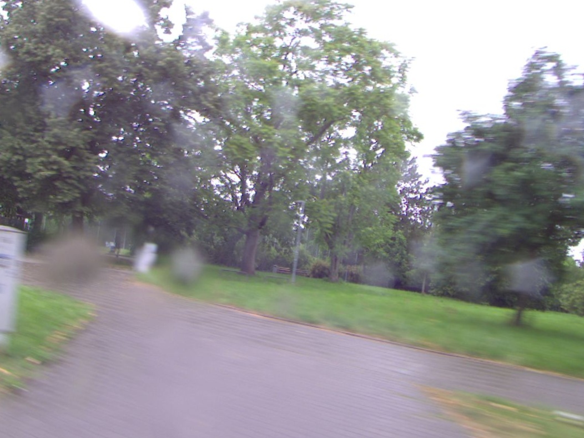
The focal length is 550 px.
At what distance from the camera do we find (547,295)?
61.9 m

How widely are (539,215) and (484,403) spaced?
26.6 feet

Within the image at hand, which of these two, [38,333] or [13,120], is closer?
[38,333]

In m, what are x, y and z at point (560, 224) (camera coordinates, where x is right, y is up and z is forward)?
(6.94, -0.18, 14.86)

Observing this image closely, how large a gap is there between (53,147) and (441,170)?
556 inches

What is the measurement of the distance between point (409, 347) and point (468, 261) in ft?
17.1

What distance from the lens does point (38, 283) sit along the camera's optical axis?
472 inches

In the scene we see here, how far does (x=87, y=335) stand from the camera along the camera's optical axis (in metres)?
7.09

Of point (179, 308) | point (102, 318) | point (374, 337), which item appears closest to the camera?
point (102, 318)

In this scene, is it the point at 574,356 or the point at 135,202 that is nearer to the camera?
the point at 574,356

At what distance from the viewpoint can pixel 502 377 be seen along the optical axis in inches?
295

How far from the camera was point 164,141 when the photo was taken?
24.4 m

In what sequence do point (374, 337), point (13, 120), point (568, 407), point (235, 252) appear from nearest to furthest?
point (568, 407)
point (374, 337)
point (13, 120)
point (235, 252)

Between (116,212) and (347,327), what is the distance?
598 inches

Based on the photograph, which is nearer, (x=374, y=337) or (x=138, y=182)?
(x=374, y=337)

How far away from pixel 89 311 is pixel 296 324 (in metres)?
3.85

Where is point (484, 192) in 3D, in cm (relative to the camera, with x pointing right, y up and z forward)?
(451, 56, 1339)

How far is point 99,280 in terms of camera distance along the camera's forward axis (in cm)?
1521

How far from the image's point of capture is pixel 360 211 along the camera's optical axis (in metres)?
45.3

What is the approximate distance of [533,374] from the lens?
26.3ft

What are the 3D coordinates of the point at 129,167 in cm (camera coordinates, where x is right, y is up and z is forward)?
(-693, 211, 2311)

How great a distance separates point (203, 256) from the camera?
46614mm

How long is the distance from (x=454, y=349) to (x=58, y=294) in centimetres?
697
